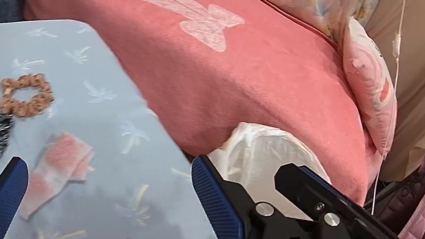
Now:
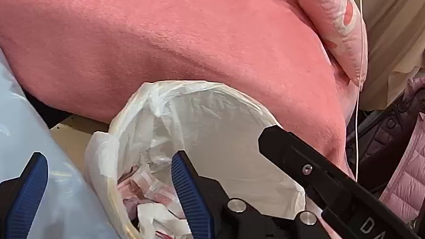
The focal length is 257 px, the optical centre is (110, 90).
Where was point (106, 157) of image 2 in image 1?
[223, 168]
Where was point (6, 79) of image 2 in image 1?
[141, 98]
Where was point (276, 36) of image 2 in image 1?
[327, 103]
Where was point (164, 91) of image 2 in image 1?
[254, 130]
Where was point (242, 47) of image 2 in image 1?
[305, 109]
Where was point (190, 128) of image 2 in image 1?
[257, 165]
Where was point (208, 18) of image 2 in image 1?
[283, 81]
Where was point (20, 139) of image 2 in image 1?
[157, 145]
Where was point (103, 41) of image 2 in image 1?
[208, 84]
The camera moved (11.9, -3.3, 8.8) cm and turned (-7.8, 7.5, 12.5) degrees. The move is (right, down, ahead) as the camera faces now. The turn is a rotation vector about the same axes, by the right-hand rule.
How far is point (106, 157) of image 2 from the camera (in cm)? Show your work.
In image 1: (223, 168)
Lens distortion: too large to triangulate
Estimated depth: about 22.8 cm
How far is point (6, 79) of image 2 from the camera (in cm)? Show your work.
In image 1: (141, 98)
Lens distortion: too large to triangulate
Estimated depth: about 29.6 cm
